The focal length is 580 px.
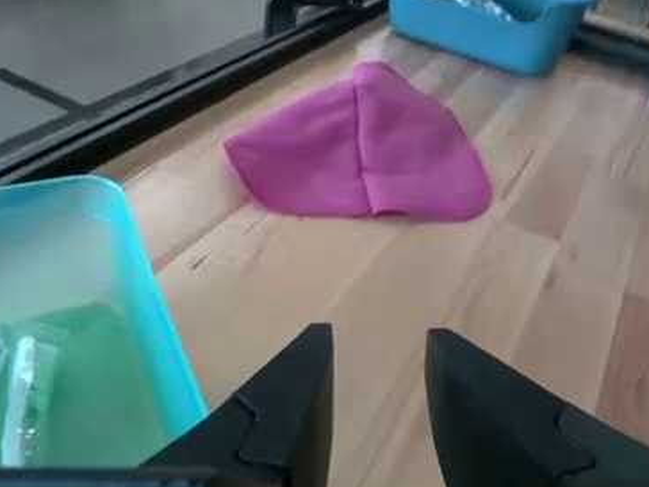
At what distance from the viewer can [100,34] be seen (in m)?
2.861

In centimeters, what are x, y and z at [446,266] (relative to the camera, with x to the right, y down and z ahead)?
(7.2, 1.4, 33.9)

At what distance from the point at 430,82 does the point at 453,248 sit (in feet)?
0.809

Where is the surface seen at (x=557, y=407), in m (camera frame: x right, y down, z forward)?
(0.030, 0.021, 0.072)

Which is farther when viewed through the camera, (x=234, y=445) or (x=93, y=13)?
(x=93, y=13)

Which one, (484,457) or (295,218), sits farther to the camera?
(295,218)

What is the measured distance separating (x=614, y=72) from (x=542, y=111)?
175mm

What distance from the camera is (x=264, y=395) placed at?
76mm

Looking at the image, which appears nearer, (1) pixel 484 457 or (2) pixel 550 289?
(1) pixel 484 457

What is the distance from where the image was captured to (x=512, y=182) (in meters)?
0.424

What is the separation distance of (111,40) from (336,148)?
2.778 metres

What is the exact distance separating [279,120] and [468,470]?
352 millimetres

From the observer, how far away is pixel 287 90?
494 millimetres

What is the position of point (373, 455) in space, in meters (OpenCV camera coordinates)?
(0.021, 0.088, 0.237)

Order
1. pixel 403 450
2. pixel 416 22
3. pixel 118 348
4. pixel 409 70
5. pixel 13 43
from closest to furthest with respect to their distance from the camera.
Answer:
pixel 403 450 < pixel 118 348 < pixel 409 70 < pixel 416 22 < pixel 13 43

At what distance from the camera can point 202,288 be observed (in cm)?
30.1

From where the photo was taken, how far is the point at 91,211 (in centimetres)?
25.6

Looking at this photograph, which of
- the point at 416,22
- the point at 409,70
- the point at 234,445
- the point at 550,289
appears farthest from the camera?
the point at 416,22

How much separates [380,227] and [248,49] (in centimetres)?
24.0

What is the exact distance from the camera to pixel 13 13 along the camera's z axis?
2922 mm

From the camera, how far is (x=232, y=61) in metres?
0.484

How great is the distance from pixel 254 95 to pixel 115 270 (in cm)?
25.2

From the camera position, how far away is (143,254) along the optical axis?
223 mm
